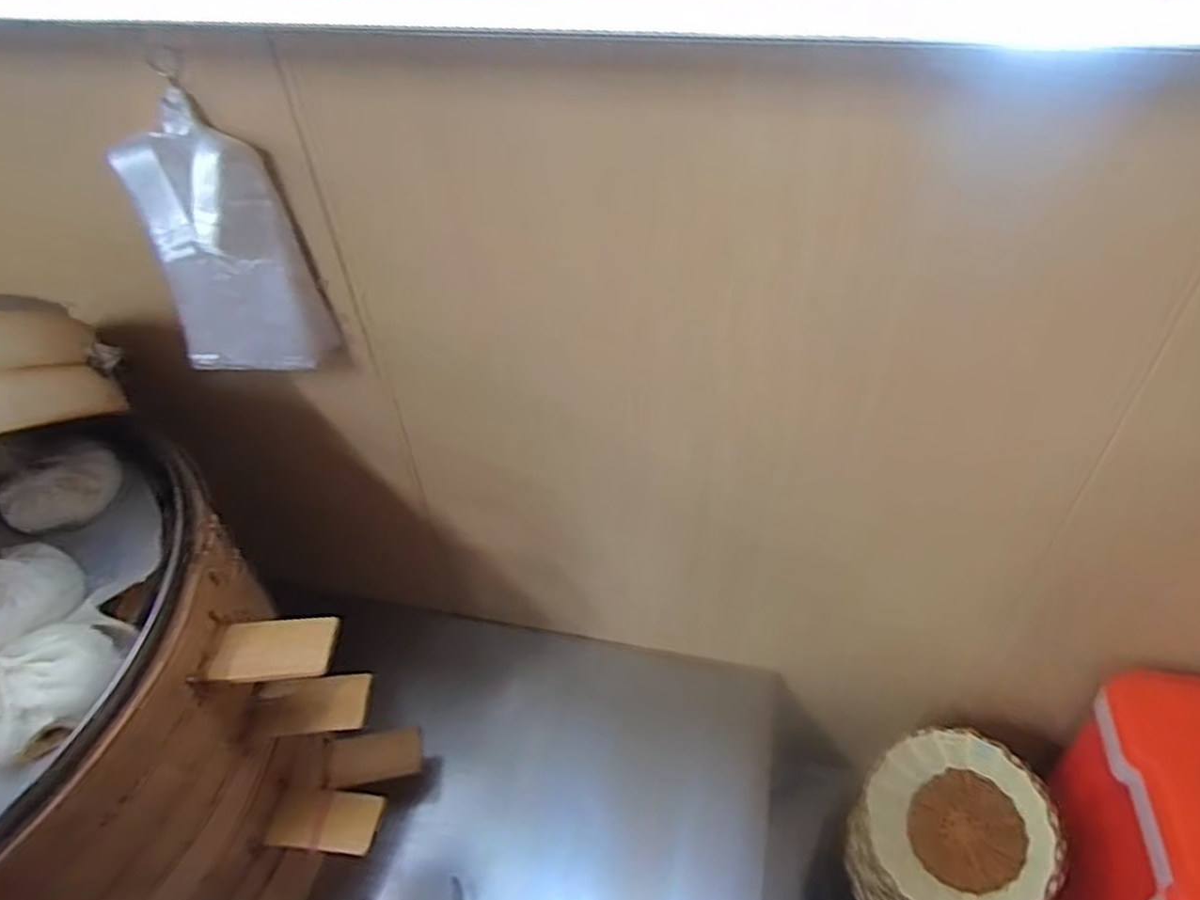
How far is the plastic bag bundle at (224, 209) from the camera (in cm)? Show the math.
Edge pixels: (169, 84), (287, 372)
Physical size ≈ 24.0 cm
Size in pixels = sqrt((287 - 169)^2 + (372 - 84)^2) = 311 px
Focal length ≈ 750 px
Depth = focal length * physical size / size in pixels = 750 * 24.0 / 311 = 57.9 cm
